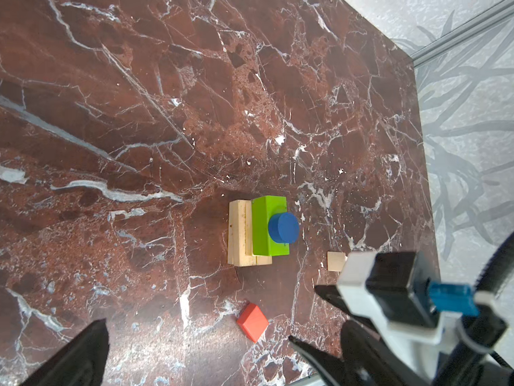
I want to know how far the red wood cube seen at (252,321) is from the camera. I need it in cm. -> Roughly 28.7 centimeters
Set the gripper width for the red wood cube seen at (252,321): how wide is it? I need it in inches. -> Roughly 1.4 inches
